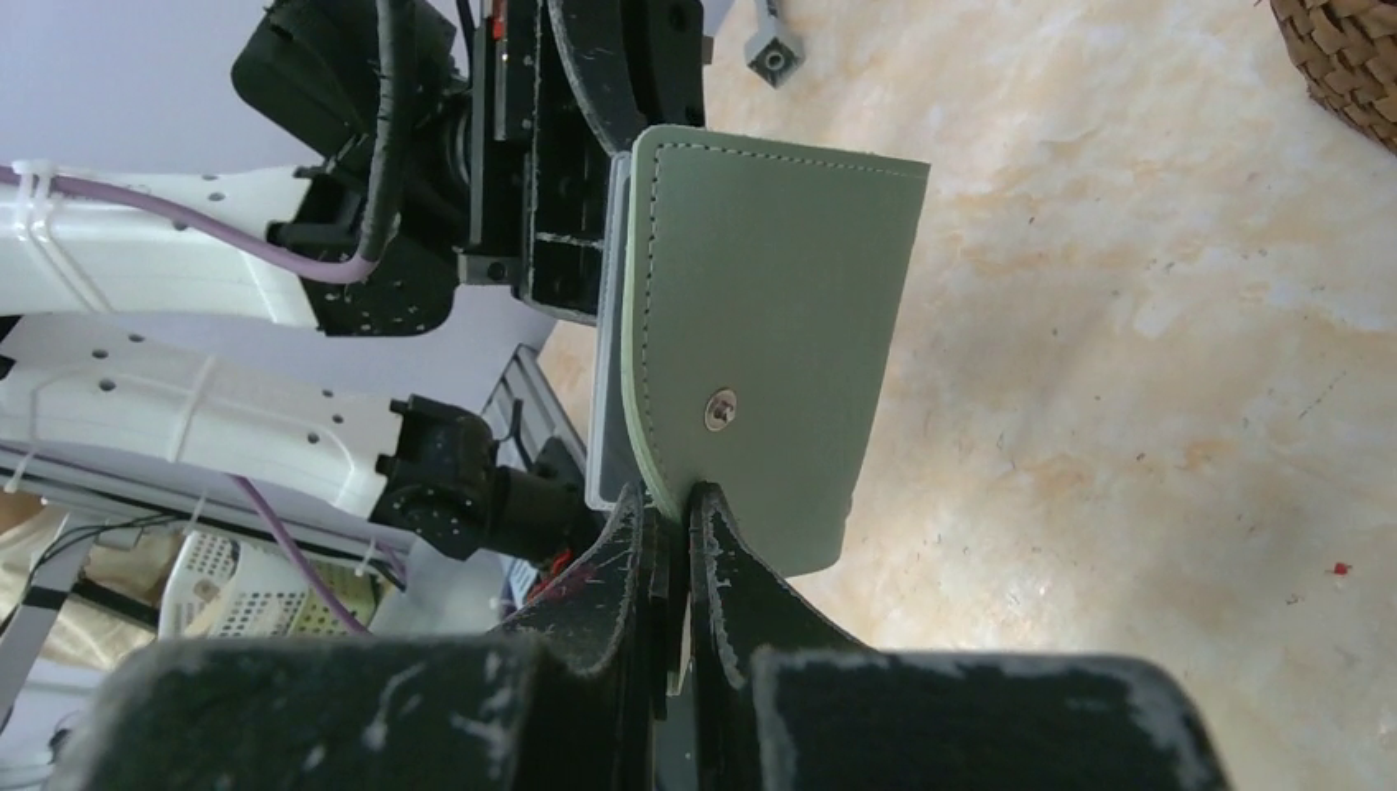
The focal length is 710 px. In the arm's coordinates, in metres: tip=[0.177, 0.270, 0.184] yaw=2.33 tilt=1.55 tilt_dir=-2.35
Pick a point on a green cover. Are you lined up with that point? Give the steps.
Green cover: pixel (773, 223)
Going straight down, the gripper lands at: (794, 547)
Gap right in the image: about 0.047 m, after correcting for the viewing angle (in raw pixels, the point is left of the landing spot)
Gap up in the image: about 0.030 m
Image right, in the arm's axes = (cos(yaw), sin(yaw)) = (cos(2.33), sin(2.33)) = (-0.688, 0.725)
Image up, in the arm's axes = (-sin(yaw), cos(yaw)) = (-0.725, -0.688)
Move = gap right * image right + gap up * image up = 0.047 * (-0.688, 0.725) + 0.030 * (-0.725, -0.688) = (-0.054, 0.013) m
New position = tip + move = (0.177, 0.270) + (-0.054, 0.013) = (0.123, 0.283) m
Length of the move = sqrt((-0.054)^2 + 0.013^2) = 0.056 m
Lined up (within 0.02 m)? 0.056 >= 0.02, so no
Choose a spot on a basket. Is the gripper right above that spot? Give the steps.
Basket: pixel (1331, 37)
Going straight down, the gripper lands at: (794, 547)
Gap right in the image: about 0.143 m
Gap up in the image: about 0.116 m
Image right, in the arm's axes = (cos(yaw), sin(yaw)) = (cos(2.33), sin(2.33)) = (-0.688, 0.725)
Image up, in the arm's axes = (-sin(yaw), cos(yaw)) = (-0.725, -0.688)
Move = gap right * image right + gap up * image up = 0.143 * (-0.688, 0.725) + 0.116 * (-0.725, -0.688) = (-0.182, 0.024) m
New position = tip + move = (0.177, 0.270) + (-0.182, 0.024) = (-0.005, 0.294) m
Length of the move = sqrt((-0.182)^2 + 0.024^2) = 0.184 m
Lined up (within 0.02 m)? 0.184 >= 0.02, so no
